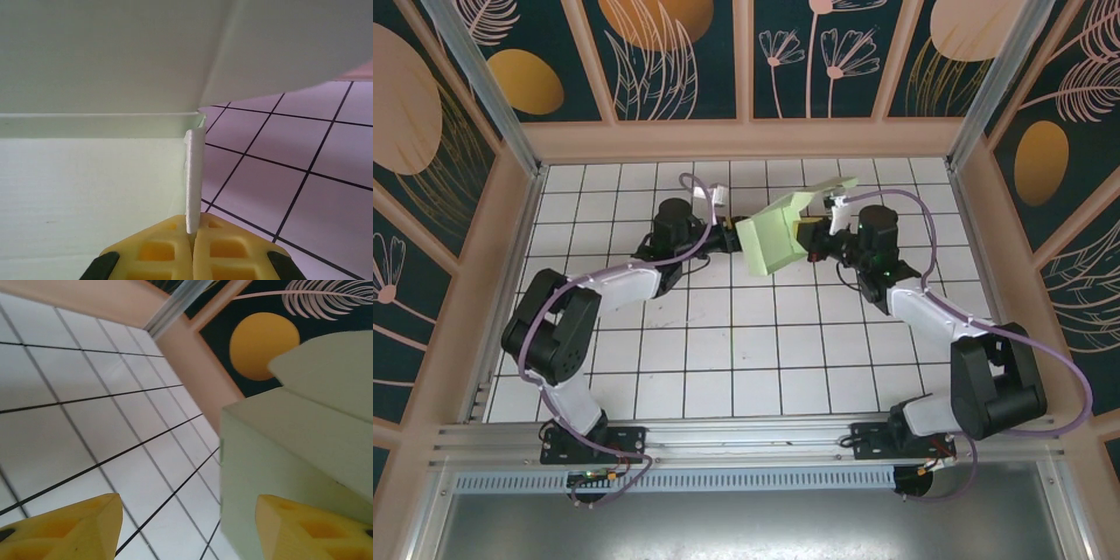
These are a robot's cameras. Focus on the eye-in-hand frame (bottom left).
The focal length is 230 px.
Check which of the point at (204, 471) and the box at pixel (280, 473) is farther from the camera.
The point at (204, 471) is further.
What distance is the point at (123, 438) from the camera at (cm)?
The camera is 36.8 cm from the point at (123, 438).
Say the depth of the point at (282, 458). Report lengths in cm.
The depth is 9.6 cm.
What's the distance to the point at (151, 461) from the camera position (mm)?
It's about 389 mm away.
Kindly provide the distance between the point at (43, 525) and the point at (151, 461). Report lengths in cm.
I'd say 32.3 cm.
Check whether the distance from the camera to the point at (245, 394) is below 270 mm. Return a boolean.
false
